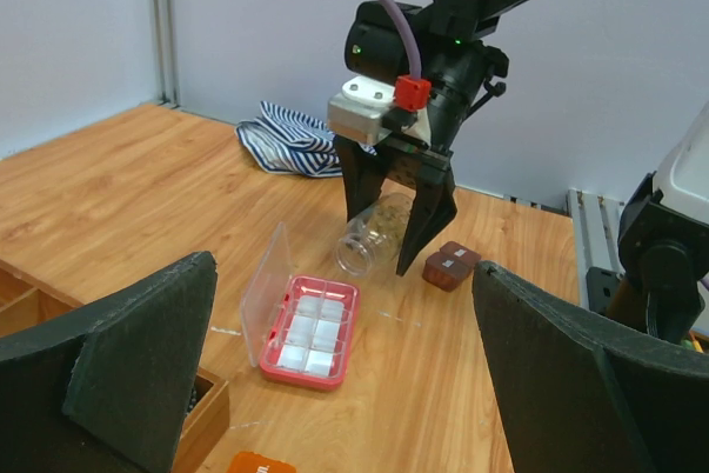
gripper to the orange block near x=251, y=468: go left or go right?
left
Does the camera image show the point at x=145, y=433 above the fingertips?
no
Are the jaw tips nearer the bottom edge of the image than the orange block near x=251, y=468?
no
